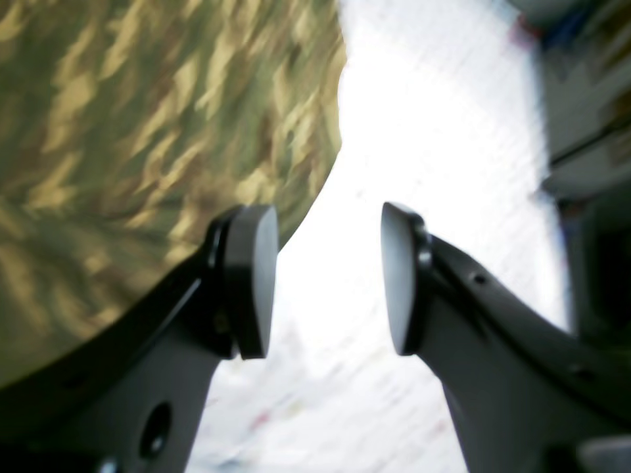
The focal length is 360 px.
**Question:** Work out which of the spot at pixel <425, 74> and the spot at pixel <482, 23> is closer to the camera.
**Answer:** spot at pixel <425, 74>

**Question:** How far from the spot at pixel <425, 74> is the spot at pixel <16, 140>, in mm?
**Answer:** 453

**Question:** Please report the distance between the lens and the spot at pixel <81, 136>. (in mm)
**Answer:** 255

**Question:** Work out how far the spot at pixel <16, 140> is from the camera's viewpoint. (in mm)
**Answer:** 235

